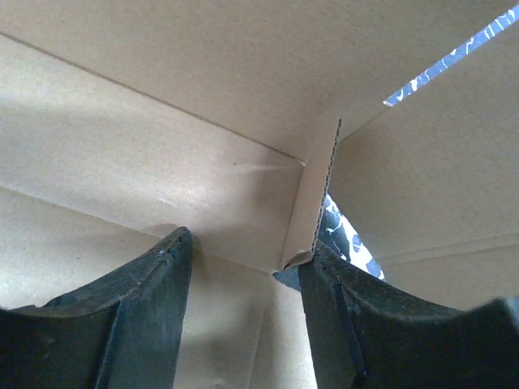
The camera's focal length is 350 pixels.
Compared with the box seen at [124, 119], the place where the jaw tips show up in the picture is lower.
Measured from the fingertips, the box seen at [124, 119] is 0.071 m away.
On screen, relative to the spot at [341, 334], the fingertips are higher.
